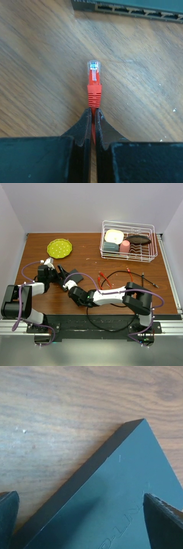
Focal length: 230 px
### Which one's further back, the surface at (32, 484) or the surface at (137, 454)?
surface at (137, 454)

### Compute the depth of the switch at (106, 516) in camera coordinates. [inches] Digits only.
6.5

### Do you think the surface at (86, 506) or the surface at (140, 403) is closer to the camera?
surface at (86, 506)

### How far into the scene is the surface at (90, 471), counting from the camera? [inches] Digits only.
6.5

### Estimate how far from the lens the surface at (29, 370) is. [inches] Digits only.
6.3

